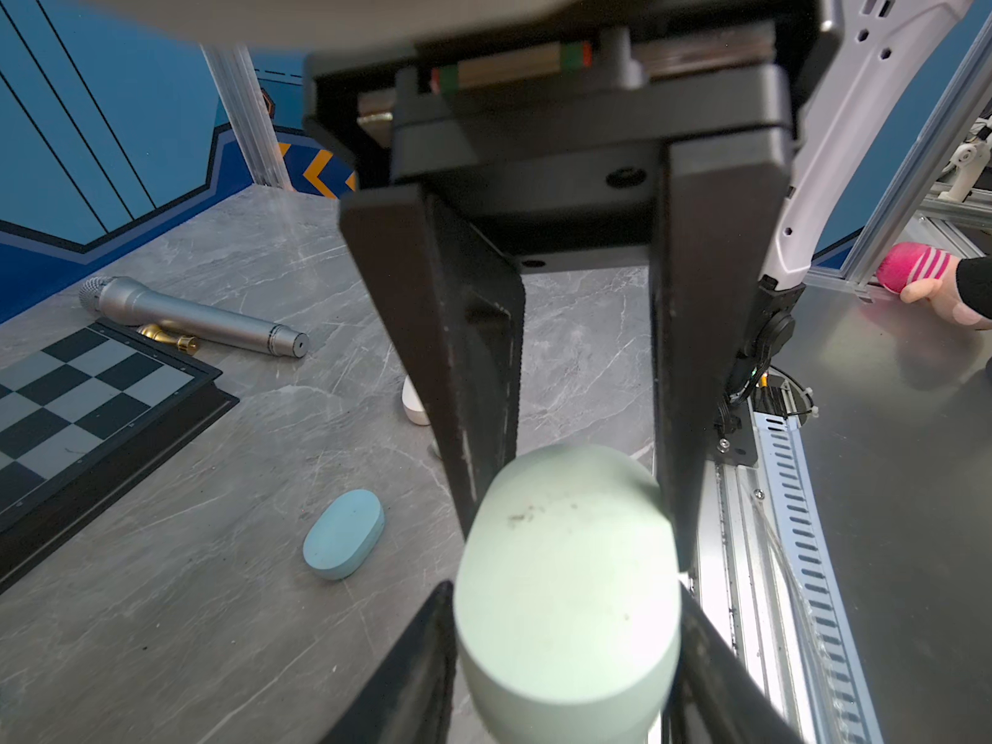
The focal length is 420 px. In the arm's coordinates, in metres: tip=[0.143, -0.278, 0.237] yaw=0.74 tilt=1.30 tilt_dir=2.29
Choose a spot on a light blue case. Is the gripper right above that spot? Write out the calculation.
Light blue case: at (343, 534)
Where the gripper would land: (555, 605)
Offset right in the image ≈ -0.137 m
Offset up in the image ≈ 0.113 m
Image right, in the arm's axes = (cos(yaw), sin(yaw)) = (cos(0.74), sin(0.74)) = (0.738, 0.674)
Image up, in the arm's axes = (-sin(yaw), cos(yaw)) = (-0.674, 0.738)
Move = offset right × image right + offset up × image up = -0.137 × (0.738, 0.674) + 0.113 × (-0.674, 0.738) = (-0.177, -0.009) m
Goal = tip + move = (0.143, -0.278) + (-0.177, -0.009) = (-0.034, -0.287) m
Length of the move = √((-0.177)² + (-0.009)²) = 0.177 m
Lined up (within 0.02 m)? 0.177 ≥ 0.02, so no
